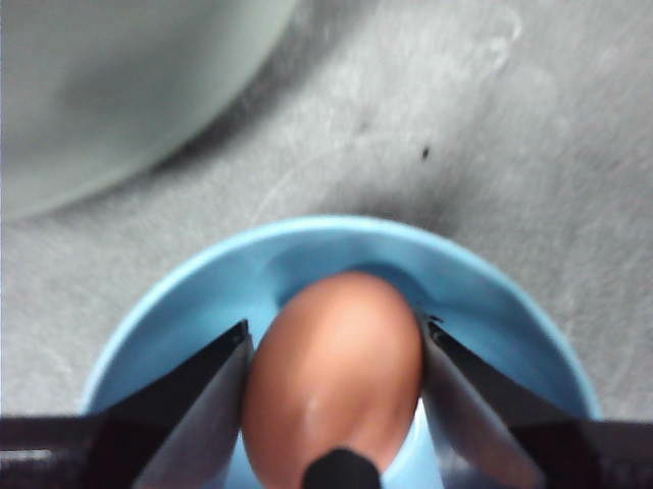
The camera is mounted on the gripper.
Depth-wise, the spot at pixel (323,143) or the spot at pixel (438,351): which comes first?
the spot at pixel (438,351)
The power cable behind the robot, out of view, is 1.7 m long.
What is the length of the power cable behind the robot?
The power cable is 1.7 m long.
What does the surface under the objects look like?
A grey, scuffed surface
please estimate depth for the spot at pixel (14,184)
128 mm
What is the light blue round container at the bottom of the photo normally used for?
It is normally used for holding food or other small items.
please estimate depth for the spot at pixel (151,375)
119 mm
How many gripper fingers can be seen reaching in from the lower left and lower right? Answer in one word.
Two
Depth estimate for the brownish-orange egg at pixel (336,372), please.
100 mm
